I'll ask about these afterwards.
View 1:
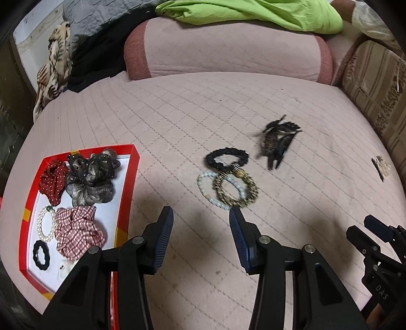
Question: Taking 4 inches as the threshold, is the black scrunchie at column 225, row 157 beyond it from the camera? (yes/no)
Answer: yes

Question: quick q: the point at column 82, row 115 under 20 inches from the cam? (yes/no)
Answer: yes

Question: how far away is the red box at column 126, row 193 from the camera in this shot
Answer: 7.2 inches

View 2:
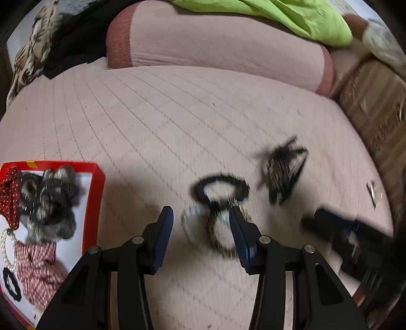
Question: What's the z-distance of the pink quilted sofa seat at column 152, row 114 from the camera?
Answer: 8.7 inches

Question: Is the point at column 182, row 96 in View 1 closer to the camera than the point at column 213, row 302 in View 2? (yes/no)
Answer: no

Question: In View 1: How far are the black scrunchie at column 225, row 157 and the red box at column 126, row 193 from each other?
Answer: 5.9 inches

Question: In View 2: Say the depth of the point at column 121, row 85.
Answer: 10.2 inches

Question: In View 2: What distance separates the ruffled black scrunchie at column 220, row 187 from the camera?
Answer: 7.0 inches

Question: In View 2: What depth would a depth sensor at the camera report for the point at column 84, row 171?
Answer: 5.7 inches

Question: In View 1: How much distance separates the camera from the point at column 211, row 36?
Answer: 13.5 inches

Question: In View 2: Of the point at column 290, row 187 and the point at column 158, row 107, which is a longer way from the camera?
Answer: the point at column 158, row 107

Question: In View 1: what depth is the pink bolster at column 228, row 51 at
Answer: 14.8 inches

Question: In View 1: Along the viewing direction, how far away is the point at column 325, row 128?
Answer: 10.2 inches

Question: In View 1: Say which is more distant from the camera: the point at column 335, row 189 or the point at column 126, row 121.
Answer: the point at column 126, row 121

